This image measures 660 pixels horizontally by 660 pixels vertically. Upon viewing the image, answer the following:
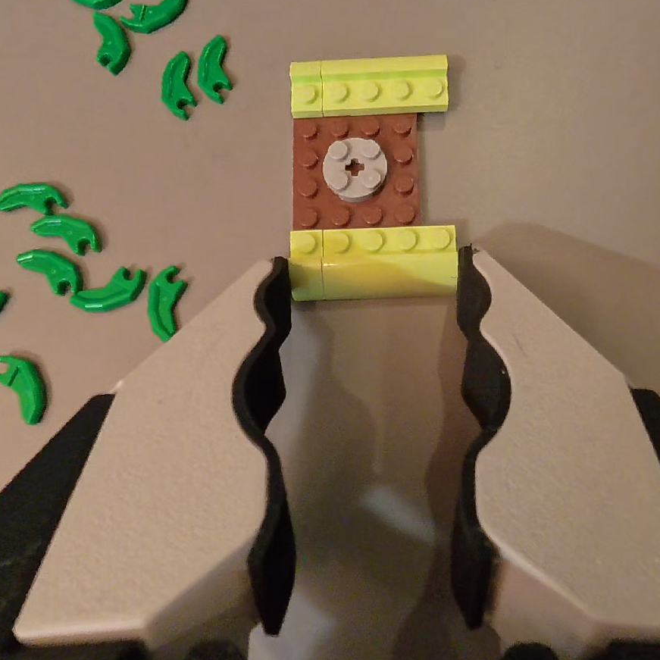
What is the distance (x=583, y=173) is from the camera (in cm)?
15.1

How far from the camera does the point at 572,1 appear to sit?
161 millimetres

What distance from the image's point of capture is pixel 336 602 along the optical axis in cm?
13.8

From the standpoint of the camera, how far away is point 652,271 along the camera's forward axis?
143 mm

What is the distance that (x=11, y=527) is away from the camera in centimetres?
7.7

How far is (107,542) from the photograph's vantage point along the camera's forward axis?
74 millimetres
